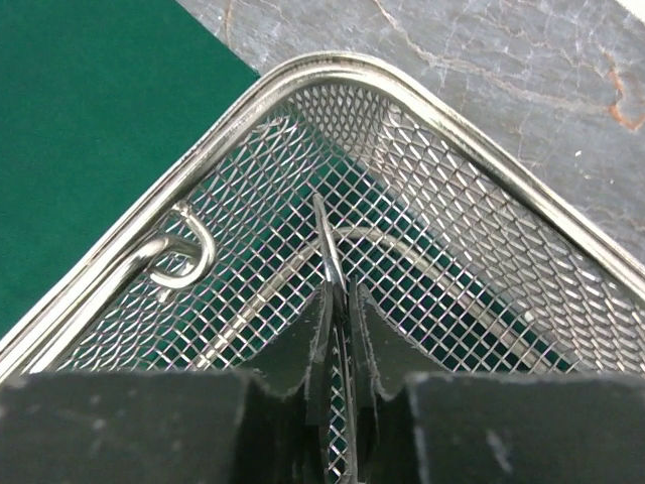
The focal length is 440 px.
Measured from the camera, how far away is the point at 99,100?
0.180 metres

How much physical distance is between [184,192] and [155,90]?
102 mm

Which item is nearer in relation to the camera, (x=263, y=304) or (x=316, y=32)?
(x=263, y=304)

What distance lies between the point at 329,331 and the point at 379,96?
5.8 cm

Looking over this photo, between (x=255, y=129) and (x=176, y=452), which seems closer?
(x=176, y=452)

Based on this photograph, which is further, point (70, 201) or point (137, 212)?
point (70, 201)

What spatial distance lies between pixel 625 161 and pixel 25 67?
0.800 feet

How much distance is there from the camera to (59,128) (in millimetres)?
179

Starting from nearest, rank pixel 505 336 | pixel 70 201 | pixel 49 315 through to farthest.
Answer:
1. pixel 49 315
2. pixel 505 336
3. pixel 70 201

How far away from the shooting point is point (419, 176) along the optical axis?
13.1 cm

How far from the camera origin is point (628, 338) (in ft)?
0.350

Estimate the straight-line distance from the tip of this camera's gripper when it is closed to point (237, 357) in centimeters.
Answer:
4.5

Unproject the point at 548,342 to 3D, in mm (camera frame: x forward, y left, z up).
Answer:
(149, -80, -35)

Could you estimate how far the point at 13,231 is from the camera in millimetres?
174

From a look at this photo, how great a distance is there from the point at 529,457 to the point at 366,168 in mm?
137

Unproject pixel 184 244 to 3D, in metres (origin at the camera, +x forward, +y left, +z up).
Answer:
(0.102, 0.032, -0.001)

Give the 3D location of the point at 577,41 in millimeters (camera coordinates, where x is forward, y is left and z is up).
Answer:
(172, -105, 82)

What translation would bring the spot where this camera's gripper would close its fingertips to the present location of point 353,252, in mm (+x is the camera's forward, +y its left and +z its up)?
(12, -5, 13)

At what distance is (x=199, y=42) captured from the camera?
0.593ft

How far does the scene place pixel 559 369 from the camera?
148 millimetres

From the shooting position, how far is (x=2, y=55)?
185mm

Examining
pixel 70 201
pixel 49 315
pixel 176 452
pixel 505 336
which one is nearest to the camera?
pixel 176 452

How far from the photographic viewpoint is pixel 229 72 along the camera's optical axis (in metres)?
0.178

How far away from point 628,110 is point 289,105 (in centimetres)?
14.4

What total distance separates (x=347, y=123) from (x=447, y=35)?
0.082m

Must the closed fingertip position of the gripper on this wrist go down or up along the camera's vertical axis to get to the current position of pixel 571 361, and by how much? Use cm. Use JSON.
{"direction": "down", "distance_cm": 2.5}

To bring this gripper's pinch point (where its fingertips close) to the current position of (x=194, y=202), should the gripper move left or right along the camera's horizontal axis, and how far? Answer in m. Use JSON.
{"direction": "left", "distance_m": 0.036}
